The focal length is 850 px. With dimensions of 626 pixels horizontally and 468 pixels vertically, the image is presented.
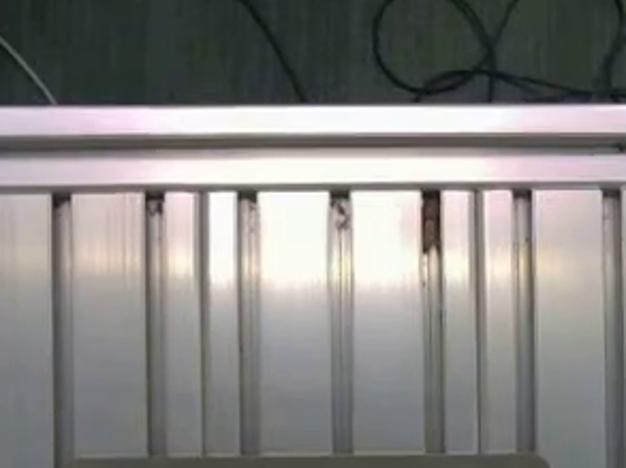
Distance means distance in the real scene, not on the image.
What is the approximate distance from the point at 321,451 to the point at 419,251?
9.7cm

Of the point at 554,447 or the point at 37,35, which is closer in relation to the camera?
the point at 554,447

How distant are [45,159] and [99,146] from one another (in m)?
0.02

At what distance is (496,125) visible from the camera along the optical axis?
37.8cm

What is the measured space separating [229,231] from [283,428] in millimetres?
88

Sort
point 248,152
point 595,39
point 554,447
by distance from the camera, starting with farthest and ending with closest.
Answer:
point 595,39, point 248,152, point 554,447

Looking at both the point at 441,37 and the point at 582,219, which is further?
the point at 441,37

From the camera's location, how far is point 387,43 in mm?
1269

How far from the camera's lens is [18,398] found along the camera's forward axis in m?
0.37

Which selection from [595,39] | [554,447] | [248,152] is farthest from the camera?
[595,39]

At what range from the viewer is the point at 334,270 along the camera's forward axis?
0.38 m

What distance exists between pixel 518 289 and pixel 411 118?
0.09m

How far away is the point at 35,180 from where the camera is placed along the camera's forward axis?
0.38 m

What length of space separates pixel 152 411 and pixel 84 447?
0.107 feet

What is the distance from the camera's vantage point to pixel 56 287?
0.38 metres

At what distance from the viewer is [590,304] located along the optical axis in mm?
364

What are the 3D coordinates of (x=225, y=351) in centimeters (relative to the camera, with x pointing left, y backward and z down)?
(3.7, -36.8, 5.1)

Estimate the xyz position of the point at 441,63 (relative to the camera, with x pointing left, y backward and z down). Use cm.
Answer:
(-18.8, -126.2, -24.4)

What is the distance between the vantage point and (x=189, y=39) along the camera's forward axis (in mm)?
1282

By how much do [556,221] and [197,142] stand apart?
16.1 centimetres

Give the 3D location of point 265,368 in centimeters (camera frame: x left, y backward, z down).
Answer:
(2.0, -36.6, 5.8)

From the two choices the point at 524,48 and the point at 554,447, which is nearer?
the point at 554,447

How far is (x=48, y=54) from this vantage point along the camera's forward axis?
128.9cm
